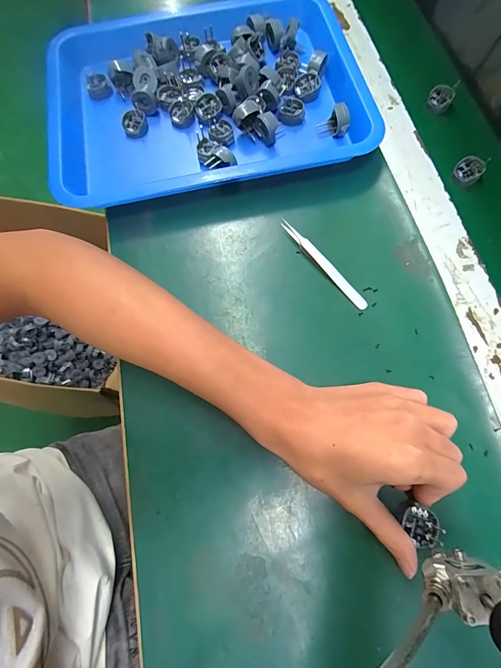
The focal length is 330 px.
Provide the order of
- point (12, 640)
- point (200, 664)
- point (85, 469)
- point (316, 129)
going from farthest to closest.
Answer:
1. point (85, 469)
2. point (316, 129)
3. point (12, 640)
4. point (200, 664)

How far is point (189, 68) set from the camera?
390 millimetres

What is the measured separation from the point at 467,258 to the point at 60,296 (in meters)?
0.353

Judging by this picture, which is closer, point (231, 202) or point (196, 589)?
point (196, 589)

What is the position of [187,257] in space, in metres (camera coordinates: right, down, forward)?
(-0.061, -0.074, 0.319)

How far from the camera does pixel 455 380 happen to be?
0.874 ft

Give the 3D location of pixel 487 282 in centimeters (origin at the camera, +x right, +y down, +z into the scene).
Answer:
(21.6, -4.7, 29.8)

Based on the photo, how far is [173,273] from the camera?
313 millimetres

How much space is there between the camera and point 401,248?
12.03 inches

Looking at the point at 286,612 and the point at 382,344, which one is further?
the point at 382,344

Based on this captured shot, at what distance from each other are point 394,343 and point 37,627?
0.372 metres

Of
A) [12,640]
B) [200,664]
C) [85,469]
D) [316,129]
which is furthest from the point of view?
[85,469]

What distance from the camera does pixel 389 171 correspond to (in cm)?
33.5

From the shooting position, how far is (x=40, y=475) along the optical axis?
41.5 centimetres

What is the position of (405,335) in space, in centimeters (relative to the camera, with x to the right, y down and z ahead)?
(13.5, 0.1, 28.3)

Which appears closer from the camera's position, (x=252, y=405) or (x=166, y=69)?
(x=252, y=405)

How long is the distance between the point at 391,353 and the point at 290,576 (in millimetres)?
186

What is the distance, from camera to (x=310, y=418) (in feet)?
0.731

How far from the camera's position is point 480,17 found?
3.054 feet

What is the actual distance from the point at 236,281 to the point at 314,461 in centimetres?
17.1

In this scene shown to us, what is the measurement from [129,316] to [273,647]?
24.8 centimetres

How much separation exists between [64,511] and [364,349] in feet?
1.258

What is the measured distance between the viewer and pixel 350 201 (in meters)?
0.335
